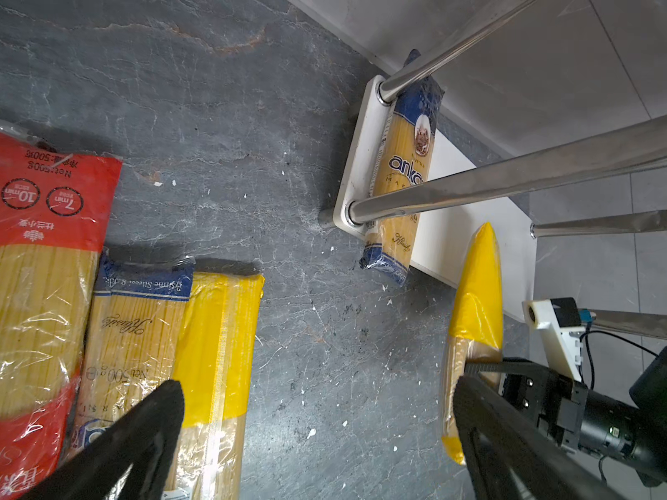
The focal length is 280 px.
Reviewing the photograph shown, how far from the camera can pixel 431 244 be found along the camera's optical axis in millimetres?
406

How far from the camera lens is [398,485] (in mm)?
439

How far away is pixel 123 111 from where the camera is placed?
24.9 cm

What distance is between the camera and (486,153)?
0.650 metres

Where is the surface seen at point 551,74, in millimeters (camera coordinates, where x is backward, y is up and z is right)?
(-488, 282, 374)

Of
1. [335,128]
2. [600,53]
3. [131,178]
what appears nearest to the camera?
[131,178]

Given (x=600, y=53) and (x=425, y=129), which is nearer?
(x=425, y=129)

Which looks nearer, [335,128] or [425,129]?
[425,129]

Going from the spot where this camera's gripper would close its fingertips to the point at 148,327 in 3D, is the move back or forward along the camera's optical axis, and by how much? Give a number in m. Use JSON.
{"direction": "forward", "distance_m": 0.134}

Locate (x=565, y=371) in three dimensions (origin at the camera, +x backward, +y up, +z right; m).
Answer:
(-0.333, -0.127, 0.259)

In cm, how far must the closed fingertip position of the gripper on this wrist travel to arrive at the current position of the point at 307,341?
26.8

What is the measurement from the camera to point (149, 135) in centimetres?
26.1

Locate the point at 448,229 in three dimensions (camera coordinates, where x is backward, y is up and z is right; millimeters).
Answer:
(-431, 30, 172)

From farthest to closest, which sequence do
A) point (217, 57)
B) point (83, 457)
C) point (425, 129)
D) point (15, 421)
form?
point (425, 129) → point (217, 57) → point (15, 421) → point (83, 457)

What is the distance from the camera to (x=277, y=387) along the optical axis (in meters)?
0.331

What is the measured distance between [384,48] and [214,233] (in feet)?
1.289

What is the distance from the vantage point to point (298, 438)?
1.128ft

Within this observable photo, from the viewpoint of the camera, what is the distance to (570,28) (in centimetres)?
40.4

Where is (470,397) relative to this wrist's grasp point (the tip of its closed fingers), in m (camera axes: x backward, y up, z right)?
(0.007, 0.005, 0.047)

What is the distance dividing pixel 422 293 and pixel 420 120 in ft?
0.871

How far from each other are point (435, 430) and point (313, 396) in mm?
265

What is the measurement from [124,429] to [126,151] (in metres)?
0.263

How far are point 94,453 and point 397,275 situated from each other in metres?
0.290

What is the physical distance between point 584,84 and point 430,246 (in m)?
0.419

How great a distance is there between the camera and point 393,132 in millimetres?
336

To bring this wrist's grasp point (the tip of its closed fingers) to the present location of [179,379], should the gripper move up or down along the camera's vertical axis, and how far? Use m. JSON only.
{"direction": "down", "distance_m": 0.061}

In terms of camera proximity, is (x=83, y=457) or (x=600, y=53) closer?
(x=83, y=457)
